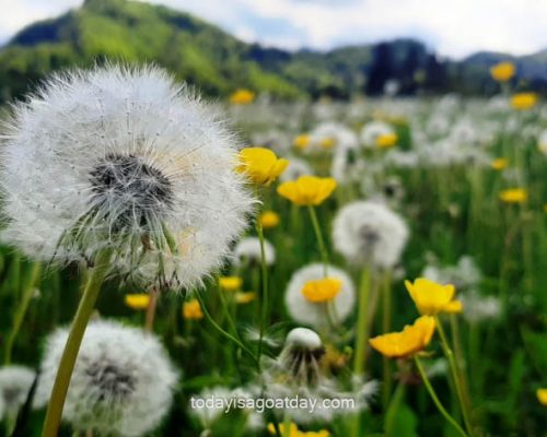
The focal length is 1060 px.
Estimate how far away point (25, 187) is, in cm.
33.3
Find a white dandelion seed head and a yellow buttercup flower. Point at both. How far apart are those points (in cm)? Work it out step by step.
White dandelion seed head: at (369, 234), depth ≈ 68.2 cm
Yellow buttercup flower: at (406, 339), depth ≈ 36.3 cm
Offset in the image plane ≈ 3.5 cm
Depth offset = 68.2 − 36.3 = 31.9 cm
Distance = √(offset in the image plane² + depth offset²) = √(3.5² + 31.9²) = 32.1 cm
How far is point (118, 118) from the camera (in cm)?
33.4
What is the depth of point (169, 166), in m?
0.34
